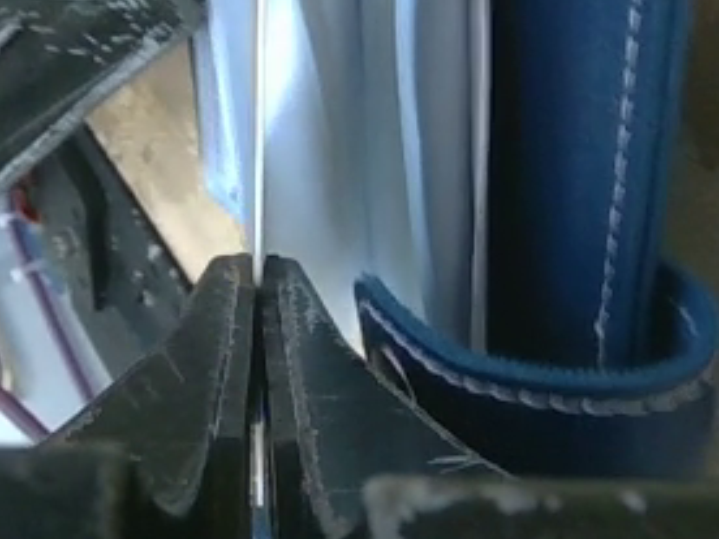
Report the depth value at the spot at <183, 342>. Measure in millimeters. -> 107
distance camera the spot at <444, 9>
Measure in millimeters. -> 132
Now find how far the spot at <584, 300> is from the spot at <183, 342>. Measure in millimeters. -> 50
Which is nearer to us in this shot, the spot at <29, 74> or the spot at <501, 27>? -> spot at <501, 27>
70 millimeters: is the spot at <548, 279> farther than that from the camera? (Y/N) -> Y
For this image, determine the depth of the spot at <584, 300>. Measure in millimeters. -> 127
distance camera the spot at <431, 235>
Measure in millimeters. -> 145
